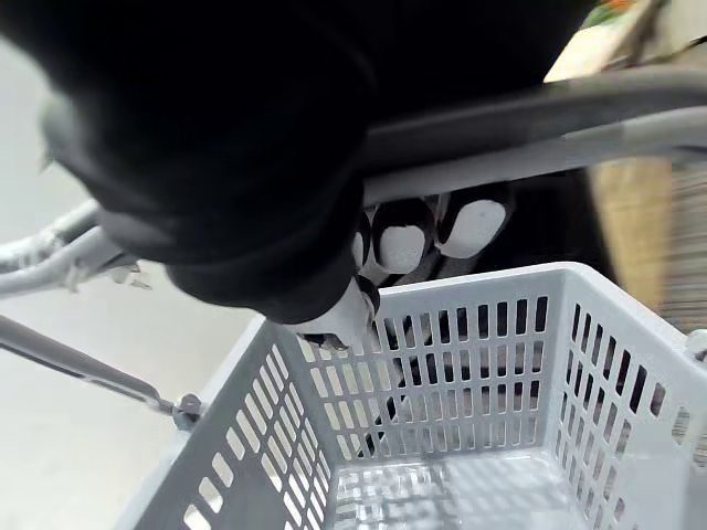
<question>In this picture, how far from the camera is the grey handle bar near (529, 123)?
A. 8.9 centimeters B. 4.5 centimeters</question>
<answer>A</answer>
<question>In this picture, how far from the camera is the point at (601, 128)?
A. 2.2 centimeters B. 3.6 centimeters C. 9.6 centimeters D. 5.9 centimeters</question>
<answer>C</answer>
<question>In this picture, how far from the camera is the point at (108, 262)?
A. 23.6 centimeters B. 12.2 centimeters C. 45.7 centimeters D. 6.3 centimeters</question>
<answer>B</answer>
